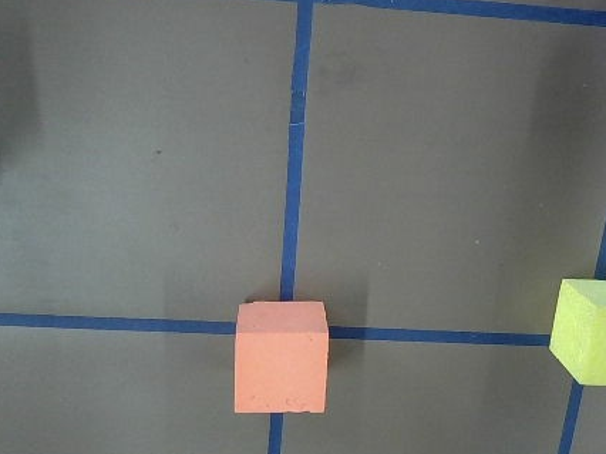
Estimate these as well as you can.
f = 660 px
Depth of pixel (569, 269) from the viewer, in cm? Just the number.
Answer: 48.7
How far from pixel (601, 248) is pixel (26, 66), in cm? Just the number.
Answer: 42.4
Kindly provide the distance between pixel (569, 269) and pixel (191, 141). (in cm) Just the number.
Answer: 29.4
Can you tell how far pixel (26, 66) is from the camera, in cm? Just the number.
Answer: 44.0
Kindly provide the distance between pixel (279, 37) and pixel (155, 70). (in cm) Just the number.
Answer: 8.5
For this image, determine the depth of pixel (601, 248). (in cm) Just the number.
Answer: 48.3
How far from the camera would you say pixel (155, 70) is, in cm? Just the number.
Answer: 44.2
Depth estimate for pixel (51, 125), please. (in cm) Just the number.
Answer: 45.1
